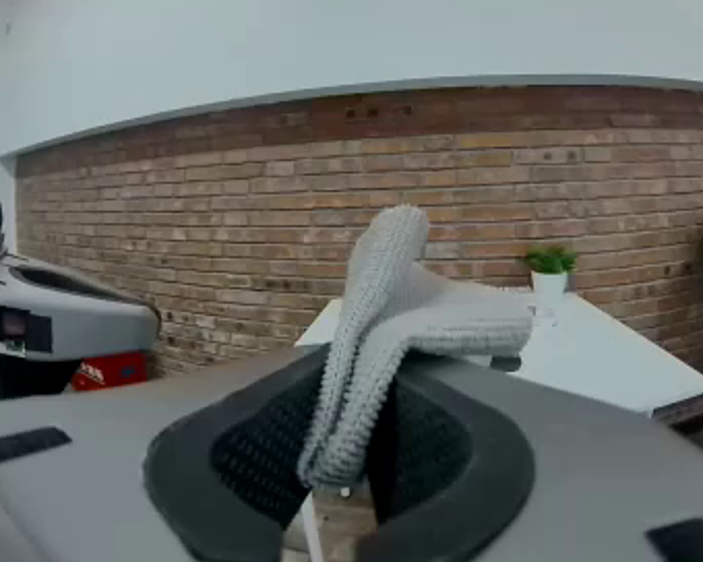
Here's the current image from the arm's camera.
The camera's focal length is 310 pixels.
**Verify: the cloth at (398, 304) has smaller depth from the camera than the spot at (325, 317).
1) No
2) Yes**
2)

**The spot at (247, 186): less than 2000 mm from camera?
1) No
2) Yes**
2)

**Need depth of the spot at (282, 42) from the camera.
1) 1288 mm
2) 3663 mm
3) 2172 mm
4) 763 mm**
4)

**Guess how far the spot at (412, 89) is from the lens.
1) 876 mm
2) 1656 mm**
1)

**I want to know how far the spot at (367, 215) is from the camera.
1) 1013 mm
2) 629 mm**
1)

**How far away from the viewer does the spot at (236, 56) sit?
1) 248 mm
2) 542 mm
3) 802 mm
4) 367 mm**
3)

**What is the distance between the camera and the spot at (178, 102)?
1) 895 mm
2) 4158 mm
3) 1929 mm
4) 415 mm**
1)

